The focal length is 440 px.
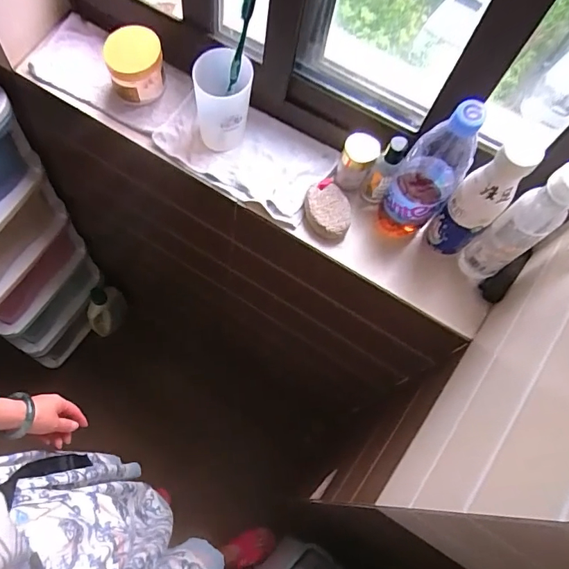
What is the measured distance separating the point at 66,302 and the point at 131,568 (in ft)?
3.24

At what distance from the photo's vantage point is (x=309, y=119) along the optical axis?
729mm

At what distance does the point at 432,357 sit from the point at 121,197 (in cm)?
69.4

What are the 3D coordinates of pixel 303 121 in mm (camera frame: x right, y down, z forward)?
(18, -233, 733)

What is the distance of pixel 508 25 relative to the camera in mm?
527

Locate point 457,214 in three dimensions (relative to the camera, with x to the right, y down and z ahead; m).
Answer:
(0.205, -0.076, 0.611)

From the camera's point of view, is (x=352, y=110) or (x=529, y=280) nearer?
(x=529, y=280)

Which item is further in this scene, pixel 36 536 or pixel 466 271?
pixel 466 271

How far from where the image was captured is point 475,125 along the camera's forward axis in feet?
1.74

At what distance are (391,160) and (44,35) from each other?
0.60m

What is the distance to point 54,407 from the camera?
581 millimetres

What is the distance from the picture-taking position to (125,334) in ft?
4.78

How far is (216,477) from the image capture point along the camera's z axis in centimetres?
134.5

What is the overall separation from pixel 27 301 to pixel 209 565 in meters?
0.78

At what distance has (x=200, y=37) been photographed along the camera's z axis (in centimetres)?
70.3

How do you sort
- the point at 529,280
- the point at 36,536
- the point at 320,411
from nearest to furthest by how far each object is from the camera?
1. the point at 36,536
2. the point at 529,280
3. the point at 320,411

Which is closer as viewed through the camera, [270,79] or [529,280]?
[529,280]

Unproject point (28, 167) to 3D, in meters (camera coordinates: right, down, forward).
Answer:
(-0.535, -0.236, 0.889)

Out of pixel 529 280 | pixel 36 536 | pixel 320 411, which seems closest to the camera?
pixel 36 536

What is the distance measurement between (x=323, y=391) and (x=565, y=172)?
1001 millimetres

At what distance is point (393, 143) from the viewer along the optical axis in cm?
63.5

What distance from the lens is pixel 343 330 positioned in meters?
0.84

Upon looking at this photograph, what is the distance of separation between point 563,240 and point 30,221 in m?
0.96
